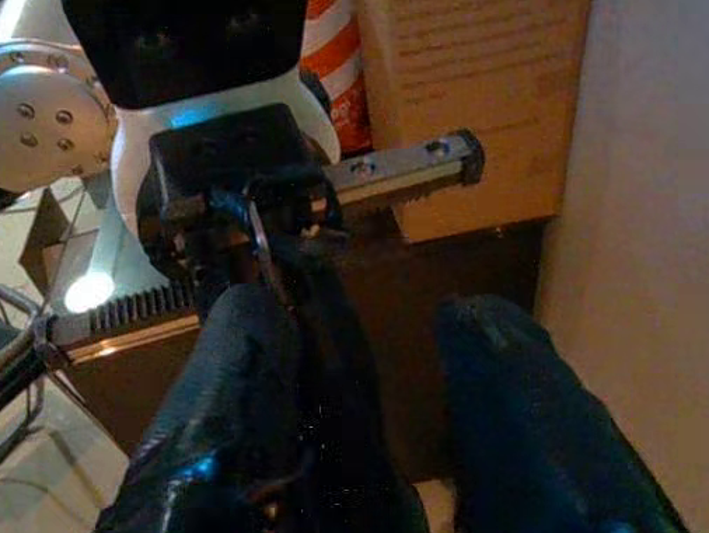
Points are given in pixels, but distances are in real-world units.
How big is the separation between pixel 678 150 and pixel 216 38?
1.272 feet

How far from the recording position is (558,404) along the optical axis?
0.070 meters

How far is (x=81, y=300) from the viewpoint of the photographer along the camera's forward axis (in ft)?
2.058

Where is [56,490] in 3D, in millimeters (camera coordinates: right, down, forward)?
(-579, 434, 1068)

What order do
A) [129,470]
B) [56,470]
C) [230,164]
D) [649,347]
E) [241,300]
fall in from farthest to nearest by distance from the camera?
[56,470], [649,347], [230,164], [241,300], [129,470]

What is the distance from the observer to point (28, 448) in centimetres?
115.0

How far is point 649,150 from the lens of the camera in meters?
0.438

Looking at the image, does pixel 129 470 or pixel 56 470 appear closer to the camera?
pixel 129 470

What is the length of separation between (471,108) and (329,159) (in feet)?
1.194

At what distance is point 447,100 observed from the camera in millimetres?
491

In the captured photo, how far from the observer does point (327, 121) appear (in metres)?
0.166

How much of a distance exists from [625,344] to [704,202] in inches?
7.14

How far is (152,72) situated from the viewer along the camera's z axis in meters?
0.122

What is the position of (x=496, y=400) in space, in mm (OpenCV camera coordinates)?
(18, 17, 73)

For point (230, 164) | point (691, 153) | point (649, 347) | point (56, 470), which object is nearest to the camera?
point (230, 164)

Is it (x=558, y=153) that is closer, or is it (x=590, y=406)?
(x=590, y=406)

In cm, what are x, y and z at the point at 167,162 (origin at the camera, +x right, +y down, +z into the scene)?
(-4.5, -2.5, 13.2)

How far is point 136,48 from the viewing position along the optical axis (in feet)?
0.373

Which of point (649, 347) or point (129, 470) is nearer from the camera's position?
point (129, 470)

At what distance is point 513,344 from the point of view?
0.257ft

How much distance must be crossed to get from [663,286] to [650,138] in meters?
0.118

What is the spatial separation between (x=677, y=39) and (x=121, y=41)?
39.3 centimetres

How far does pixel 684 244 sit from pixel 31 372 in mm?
815
